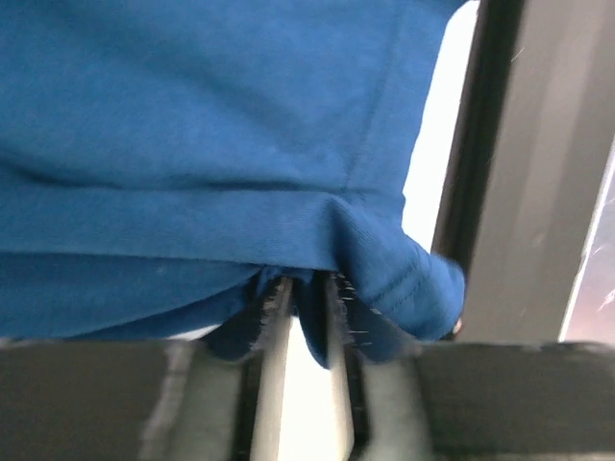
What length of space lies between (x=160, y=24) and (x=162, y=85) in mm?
17

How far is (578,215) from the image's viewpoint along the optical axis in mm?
239

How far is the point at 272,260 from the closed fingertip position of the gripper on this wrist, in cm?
3.5

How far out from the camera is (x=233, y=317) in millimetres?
93

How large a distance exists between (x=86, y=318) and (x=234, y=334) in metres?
0.060

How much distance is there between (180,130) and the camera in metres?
0.113

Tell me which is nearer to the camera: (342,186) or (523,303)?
(342,186)

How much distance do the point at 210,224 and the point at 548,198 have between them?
20.7cm

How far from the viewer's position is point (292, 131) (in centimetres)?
13.2

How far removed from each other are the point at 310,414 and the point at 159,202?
12.9cm

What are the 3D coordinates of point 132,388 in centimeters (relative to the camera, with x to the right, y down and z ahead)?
(-1.6, 1.5, 3.4)

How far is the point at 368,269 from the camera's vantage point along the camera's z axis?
12.4 centimetres

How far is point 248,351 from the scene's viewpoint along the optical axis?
2.95 inches

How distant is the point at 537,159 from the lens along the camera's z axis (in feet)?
0.685

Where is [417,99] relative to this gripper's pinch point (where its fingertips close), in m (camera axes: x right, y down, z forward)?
(0.049, -0.073, 0.008)

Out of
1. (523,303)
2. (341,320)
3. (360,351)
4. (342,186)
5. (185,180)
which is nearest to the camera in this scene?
(360,351)

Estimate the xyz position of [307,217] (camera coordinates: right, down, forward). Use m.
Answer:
(0.000, -0.004, 0.123)

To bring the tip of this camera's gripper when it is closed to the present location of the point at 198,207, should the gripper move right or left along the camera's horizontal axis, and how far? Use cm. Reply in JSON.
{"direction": "left", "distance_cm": 3.2}

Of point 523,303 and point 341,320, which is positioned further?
point 523,303

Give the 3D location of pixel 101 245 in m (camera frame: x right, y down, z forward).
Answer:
(-0.060, 0.005, 0.107)

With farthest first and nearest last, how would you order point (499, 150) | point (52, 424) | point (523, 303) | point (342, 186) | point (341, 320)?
1. point (523, 303)
2. point (499, 150)
3. point (342, 186)
4. point (341, 320)
5. point (52, 424)

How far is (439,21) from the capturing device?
15.6cm

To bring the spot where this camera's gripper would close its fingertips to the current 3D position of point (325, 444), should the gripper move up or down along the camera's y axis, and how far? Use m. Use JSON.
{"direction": "down", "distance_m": 0.094}

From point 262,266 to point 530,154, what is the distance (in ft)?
0.566

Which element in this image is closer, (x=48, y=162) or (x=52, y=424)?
(x=52, y=424)

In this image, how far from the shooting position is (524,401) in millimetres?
29
